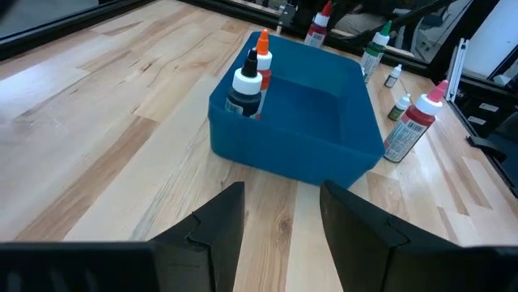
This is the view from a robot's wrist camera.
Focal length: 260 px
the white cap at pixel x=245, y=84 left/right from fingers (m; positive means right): -0.025
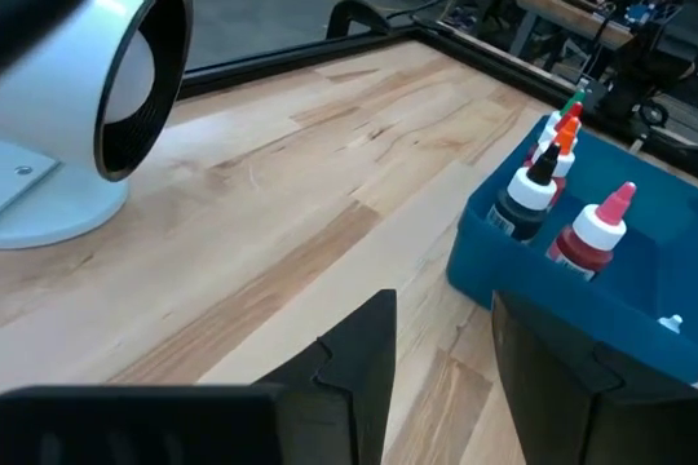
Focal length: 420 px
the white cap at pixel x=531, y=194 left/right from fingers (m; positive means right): 0.064
